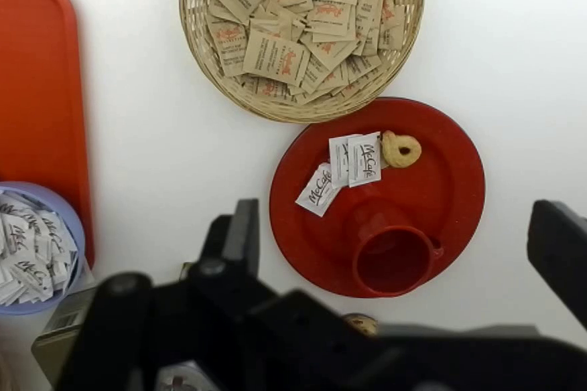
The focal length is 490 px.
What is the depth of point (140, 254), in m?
0.622
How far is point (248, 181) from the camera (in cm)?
59.8
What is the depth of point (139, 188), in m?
0.592
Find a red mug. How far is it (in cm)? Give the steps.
Pixel: (393, 262)
Opposite edges: (346, 215), (419, 285)
Size in the image = √((419 - 346)² + (285 - 215)²) = 101 px
Physical size ≈ 12.0 cm
Depth = focal length · physical size / size in the image = 490 · 12.0 / 101 = 58.2 cm
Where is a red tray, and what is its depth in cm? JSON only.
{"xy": [5, 58], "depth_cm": 52.8}
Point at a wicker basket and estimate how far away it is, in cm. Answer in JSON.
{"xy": [191, 11], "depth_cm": 48.0}
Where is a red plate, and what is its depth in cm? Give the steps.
Pixel: (453, 191)
Opposite edges: (275, 239), (480, 159)
Size in the image = √((480 - 275)² + (239 - 159)²) = 220 px
Physical size ≈ 27.2 cm
Depth = focal length · physical size / size in the image = 490 · 27.2 / 220 = 60.6 cm
